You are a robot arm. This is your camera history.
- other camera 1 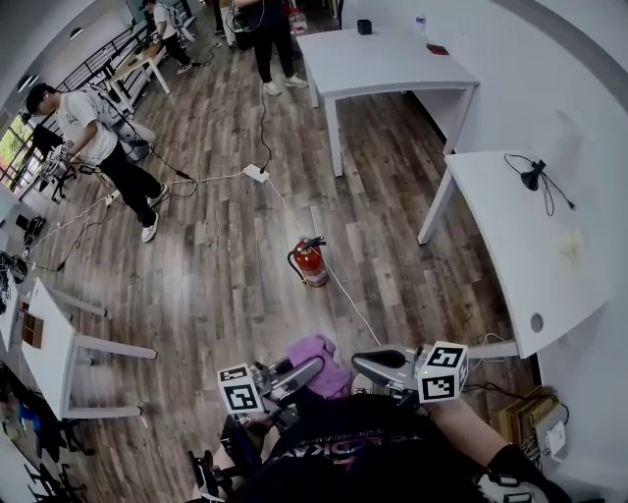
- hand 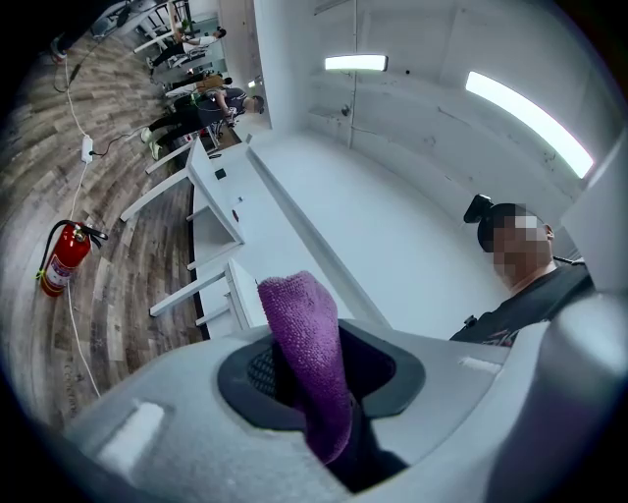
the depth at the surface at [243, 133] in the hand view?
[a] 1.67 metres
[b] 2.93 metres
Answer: [b] 2.93 metres
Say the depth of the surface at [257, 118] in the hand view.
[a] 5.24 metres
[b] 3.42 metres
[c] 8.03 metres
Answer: [b] 3.42 metres
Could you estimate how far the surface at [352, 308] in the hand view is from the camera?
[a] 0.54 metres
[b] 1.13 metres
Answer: [b] 1.13 metres
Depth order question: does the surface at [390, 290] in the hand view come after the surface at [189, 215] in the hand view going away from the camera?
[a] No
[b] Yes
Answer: [a] No
